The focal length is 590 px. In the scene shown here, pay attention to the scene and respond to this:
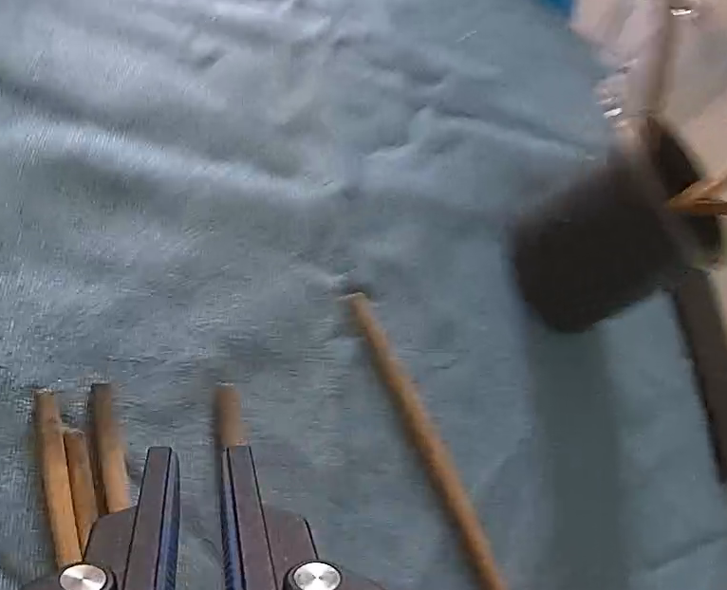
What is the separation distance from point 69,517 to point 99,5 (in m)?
0.233

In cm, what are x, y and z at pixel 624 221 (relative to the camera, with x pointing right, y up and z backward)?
(12.2, 3.3, -24.9)

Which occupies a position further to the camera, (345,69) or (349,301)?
(345,69)

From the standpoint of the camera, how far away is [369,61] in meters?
0.318

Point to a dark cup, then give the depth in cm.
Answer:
(605, 249), 26.1 cm

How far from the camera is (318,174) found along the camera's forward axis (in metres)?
0.260

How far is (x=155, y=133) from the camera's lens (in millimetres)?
223

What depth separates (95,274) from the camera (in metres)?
0.187

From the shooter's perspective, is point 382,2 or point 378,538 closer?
point 378,538

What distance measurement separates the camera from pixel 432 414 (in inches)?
9.50

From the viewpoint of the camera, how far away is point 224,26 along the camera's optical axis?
27.2 cm

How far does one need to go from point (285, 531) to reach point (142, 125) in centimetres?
18.8

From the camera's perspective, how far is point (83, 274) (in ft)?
0.604

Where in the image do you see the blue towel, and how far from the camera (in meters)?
(65, 155), 0.197 meters

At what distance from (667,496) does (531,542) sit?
0.463 ft

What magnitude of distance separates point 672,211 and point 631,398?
0.141 m

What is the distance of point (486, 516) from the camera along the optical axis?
237mm

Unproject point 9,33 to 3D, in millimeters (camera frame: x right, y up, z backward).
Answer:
(-149, 121, -205)

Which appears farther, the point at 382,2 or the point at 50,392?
the point at 382,2
